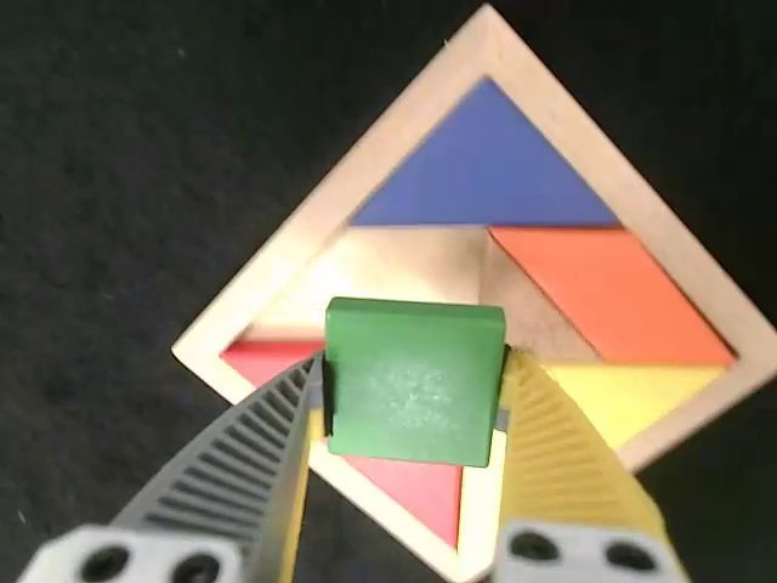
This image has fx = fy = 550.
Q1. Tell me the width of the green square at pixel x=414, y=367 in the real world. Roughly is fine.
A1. Looks like 4 cm.

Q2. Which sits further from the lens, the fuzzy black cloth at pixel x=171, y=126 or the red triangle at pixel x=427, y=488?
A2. The red triangle is the more distant one.

